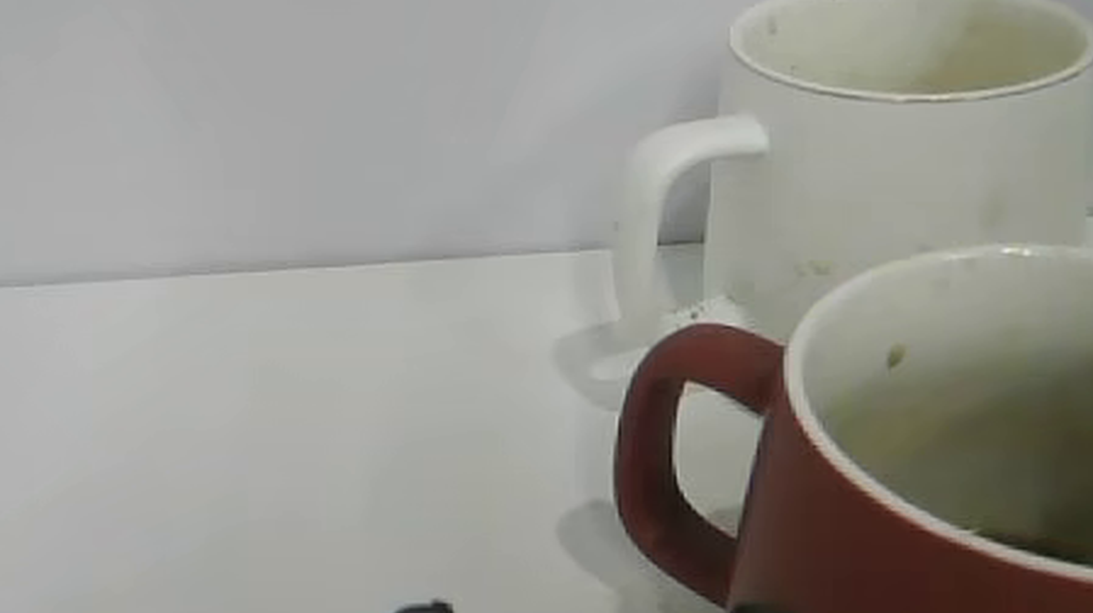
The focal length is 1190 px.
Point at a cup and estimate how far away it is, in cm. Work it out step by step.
Position in the image: (904, 117)
Edges: (630, 166), (1089, 150)
Size in the image = √((1089 - 630)² + (166 - 150)²) = 459 px
Actual size ≈ 9.9 cm
Depth = focal length × actual size / size in the image = 1190 × 9.9 / 459 = 25.7 cm
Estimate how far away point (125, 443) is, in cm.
29.0
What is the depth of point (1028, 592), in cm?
12.8
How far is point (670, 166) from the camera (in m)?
0.25
